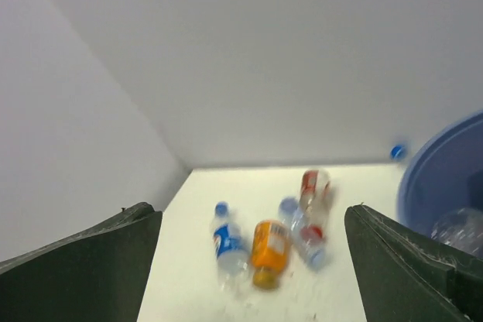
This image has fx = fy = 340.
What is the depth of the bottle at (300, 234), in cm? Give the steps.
Actual size ≈ 5.3 cm
Opposite edges: (291, 240), (315, 226)
Size in the image = √((315 − 291)² + (240 − 226)²) = 28 px
Distance from the camera = focal length × actual size / size in the image = 340 × 5.3 / 28 = 64.4 cm
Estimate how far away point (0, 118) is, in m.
0.66
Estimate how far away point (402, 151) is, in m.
0.65
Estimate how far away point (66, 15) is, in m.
0.78
